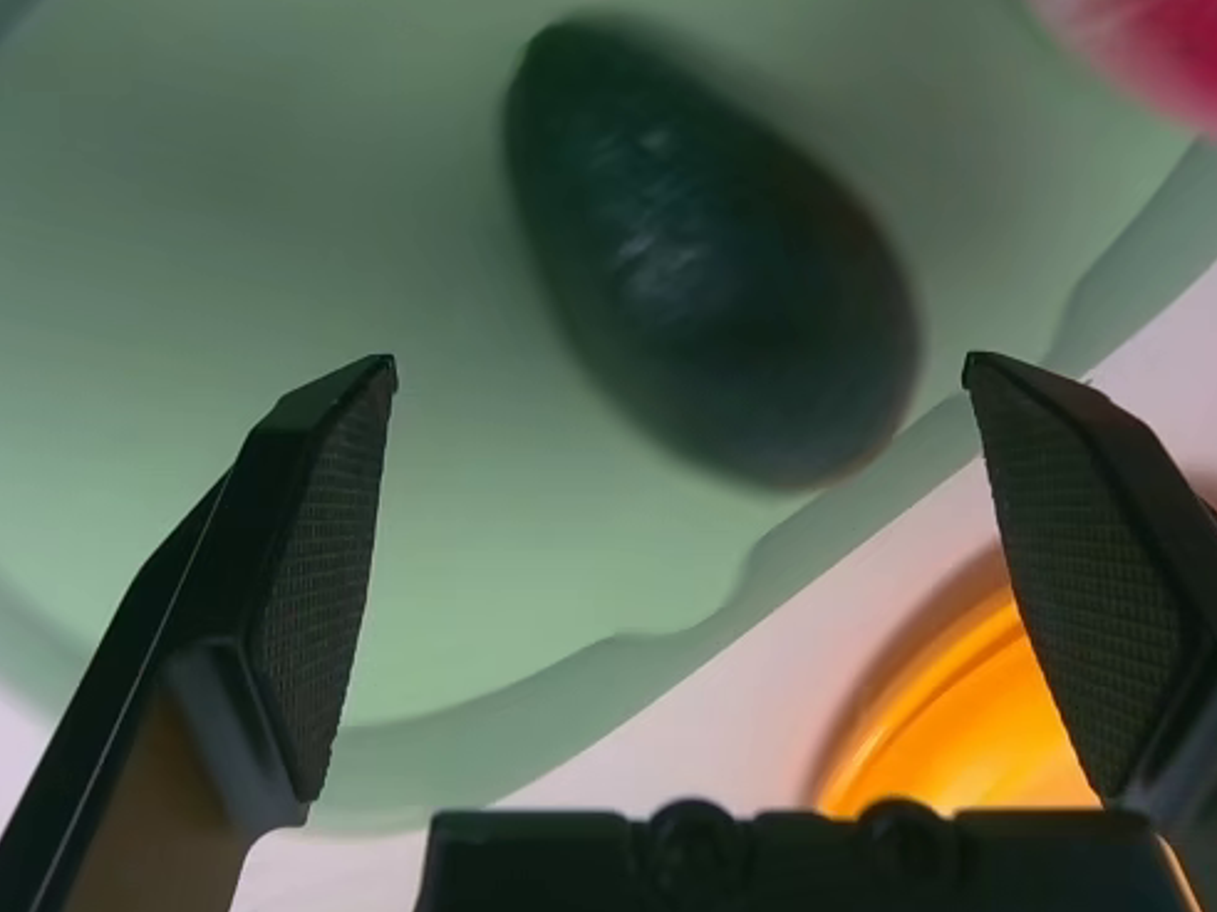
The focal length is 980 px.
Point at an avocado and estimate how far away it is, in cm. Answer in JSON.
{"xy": [712, 283], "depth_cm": 17.4}
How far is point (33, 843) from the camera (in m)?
0.064
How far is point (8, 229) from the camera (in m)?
0.153
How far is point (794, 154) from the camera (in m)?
0.189
